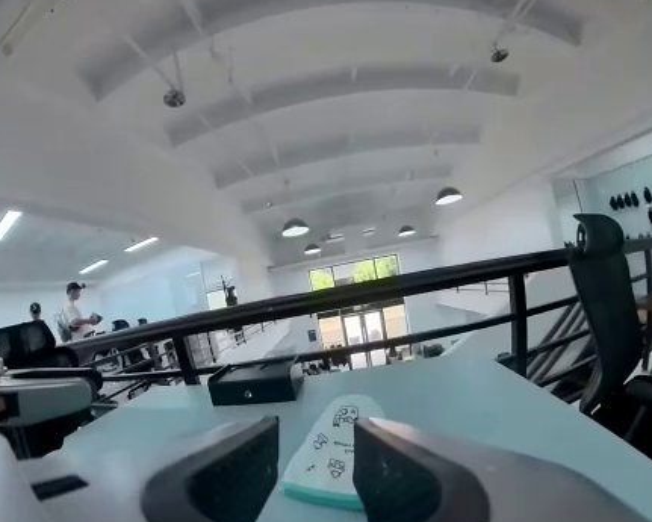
For this photo, is pixel (x=322, y=117) or pixel (x=371, y=480) closer to the camera? Pixel (x=371, y=480).
Check whether the distance from the camera to pixel (x=217, y=303) exceeds 4 m. True or false? True.
Determine whether pixel (x=294, y=106) is positioned at a distance of less than 1 m from the camera. True or false? False.
Depth of pixel (x=253, y=118) minus depth of pixel (x=121, y=139) in m? No need to be exact. 0.9 m.
How much is the distance from pixel (x=217, y=303) to pixel (x=371, y=480) in m? No need to be exact. 5.7 m.
I'd like the distance from the camera to pixel (x=407, y=422). (Unit: m) No need to be exact. 0.3 m.
Using depth, how far is pixel (x=121, y=139) from pixel (x=407, y=422) in m? No need to be exact. 4.2 m.
I'd like to know the distance between pixel (x=294, y=106) and pixel (x=253, y=118). (Unit: m) No need to be exact. 0.7 m.
